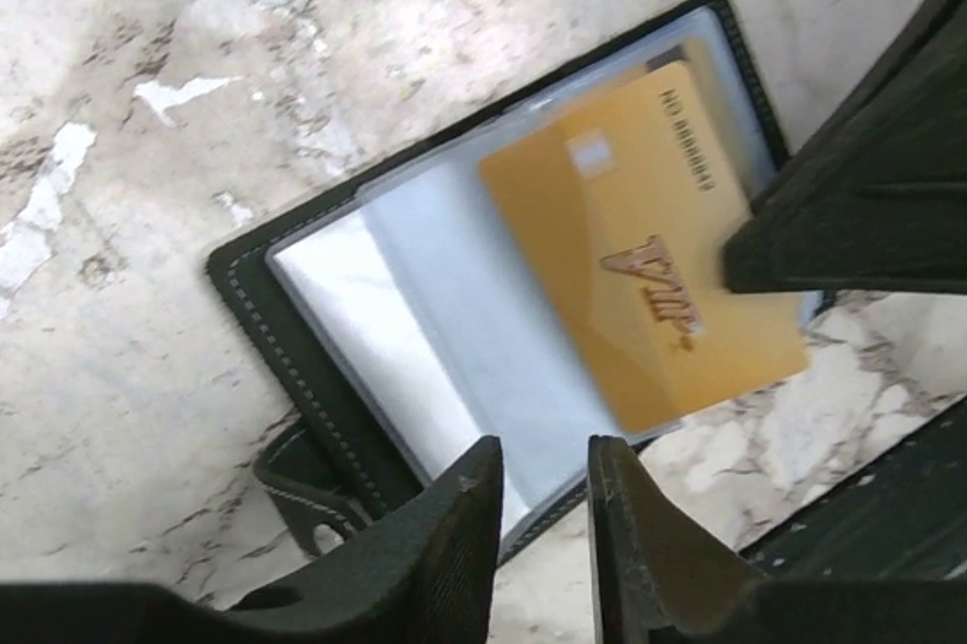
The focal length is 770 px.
How much reach is still needed along the approach axis to get level with the gold card at [615, 188]? Measure in centimeters. Return JSON.
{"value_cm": 6.8}
Please report the left/right offset of the gold card at [615, 188] from the gripper. Measure in centimeters. Return JSON. Count right as positive.
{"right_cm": 1.6}
The card holder at [333, 466] — how far ahead of the fingertips along the approach axis? Measure in centimeters. Return JSON.
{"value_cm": 1.4}
